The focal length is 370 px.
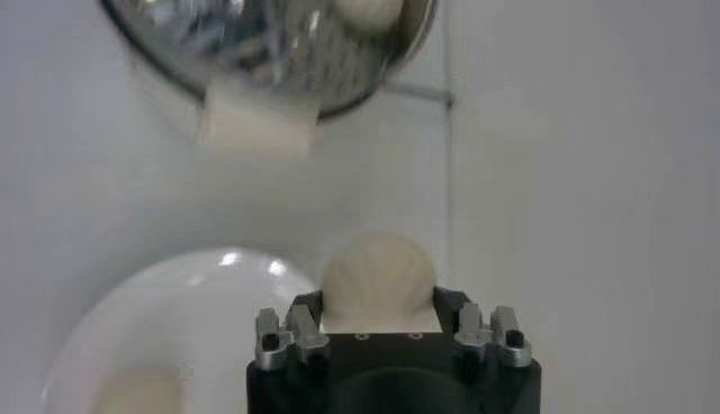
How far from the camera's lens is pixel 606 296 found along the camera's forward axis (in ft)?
1.269

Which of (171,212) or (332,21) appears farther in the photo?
(171,212)

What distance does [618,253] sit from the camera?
38.0 centimetres

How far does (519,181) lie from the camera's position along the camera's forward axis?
19.40 inches

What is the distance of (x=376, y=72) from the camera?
377 millimetres

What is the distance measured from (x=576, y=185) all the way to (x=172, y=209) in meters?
0.470

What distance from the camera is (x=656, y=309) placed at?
13.66 inches

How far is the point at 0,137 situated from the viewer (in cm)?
37.2

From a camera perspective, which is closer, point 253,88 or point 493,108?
point 253,88

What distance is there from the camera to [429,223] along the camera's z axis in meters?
0.577

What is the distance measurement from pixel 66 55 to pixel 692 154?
25.13 inches

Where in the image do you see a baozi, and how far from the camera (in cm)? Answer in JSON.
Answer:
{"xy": [378, 279], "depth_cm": 23.0}

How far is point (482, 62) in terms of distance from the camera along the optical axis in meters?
0.572

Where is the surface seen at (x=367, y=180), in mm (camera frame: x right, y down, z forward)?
(7, -48, 541)

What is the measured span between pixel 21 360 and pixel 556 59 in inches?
26.61

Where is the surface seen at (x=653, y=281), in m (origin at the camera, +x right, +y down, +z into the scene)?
(0.278, 0.065, 0.351)

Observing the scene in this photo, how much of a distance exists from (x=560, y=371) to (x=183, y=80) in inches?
19.16

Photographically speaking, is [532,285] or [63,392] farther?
[532,285]
